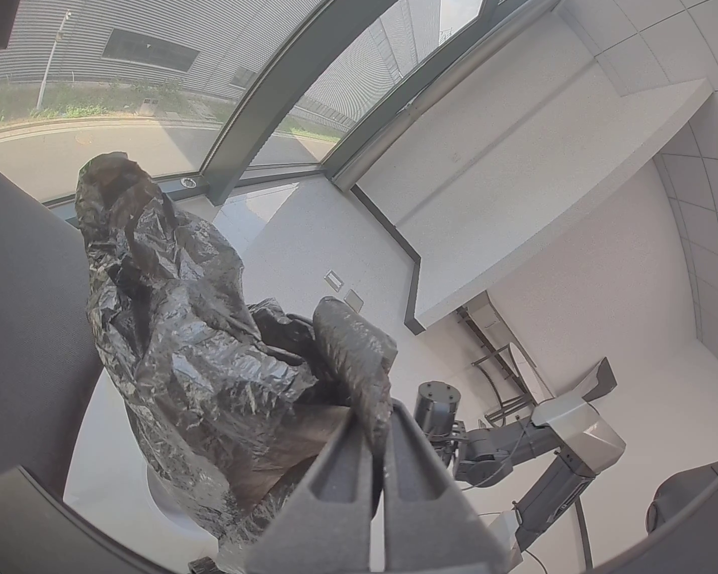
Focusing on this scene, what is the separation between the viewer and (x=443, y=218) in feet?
8.293

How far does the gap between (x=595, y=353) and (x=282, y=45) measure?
4096 mm

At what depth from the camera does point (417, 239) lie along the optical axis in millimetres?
2708

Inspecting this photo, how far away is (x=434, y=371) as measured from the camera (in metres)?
1.744

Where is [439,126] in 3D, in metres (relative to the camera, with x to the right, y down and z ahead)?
(0.771, -1.539, 2.152)

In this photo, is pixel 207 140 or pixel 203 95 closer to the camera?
pixel 203 95

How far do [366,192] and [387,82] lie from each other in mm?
1134

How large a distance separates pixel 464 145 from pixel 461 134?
4.21 inches

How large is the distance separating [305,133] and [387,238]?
138.7 centimetres

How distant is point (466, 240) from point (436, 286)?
0.557 m

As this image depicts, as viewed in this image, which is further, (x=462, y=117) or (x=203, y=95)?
(x=462, y=117)

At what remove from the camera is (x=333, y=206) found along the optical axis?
208.3 centimetres

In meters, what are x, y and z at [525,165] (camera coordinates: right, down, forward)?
(1.597, -1.149, 2.042)

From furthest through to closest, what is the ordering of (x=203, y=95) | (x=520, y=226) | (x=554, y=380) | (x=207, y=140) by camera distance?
(x=554, y=380) > (x=520, y=226) > (x=207, y=140) > (x=203, y=95)

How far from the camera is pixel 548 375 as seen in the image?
2.752 m

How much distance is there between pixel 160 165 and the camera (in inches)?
31.14

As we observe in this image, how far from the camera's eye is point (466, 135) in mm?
2124

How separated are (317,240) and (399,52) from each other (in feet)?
4.638

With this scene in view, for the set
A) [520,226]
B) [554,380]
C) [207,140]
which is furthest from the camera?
[554,380]

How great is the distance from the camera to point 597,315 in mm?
2301

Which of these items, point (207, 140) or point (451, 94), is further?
point (451, 94)

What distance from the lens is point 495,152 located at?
2.099 metres

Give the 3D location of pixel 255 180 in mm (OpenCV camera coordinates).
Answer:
(-608, -612, 1387)
